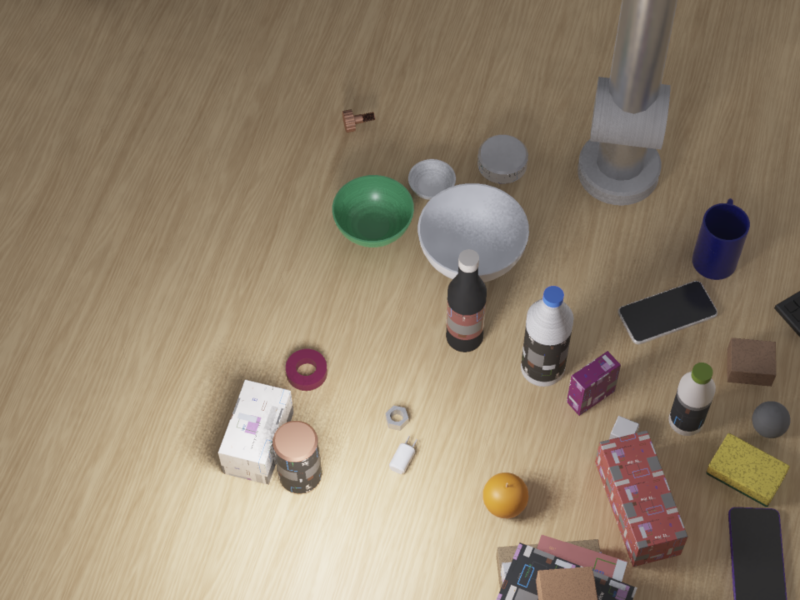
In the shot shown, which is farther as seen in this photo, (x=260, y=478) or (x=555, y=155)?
(x=555, y=155)

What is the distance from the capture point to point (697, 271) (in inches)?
98.28

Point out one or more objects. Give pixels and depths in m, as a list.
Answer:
- ball [771, 419]: 2.296 m

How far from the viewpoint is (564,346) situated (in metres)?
2.30

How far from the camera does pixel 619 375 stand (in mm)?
2398

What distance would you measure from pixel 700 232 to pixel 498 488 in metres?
0.55

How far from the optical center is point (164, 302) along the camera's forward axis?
2.48 meters

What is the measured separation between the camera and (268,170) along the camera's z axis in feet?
8.56

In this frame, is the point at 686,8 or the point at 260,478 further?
the point at 686,8

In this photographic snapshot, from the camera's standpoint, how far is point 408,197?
8.258ft

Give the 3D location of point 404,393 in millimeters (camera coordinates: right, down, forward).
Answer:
(7, 147, 2384)

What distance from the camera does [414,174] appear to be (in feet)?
8.48

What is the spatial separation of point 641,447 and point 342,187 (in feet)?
2.18

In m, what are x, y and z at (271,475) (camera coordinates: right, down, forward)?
(-0.195, 0.266, 2.305)

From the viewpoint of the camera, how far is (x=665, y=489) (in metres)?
2.22

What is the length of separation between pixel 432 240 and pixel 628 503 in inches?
22.28

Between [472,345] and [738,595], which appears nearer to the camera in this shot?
[738,595]

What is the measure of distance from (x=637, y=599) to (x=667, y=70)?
99.7 cm
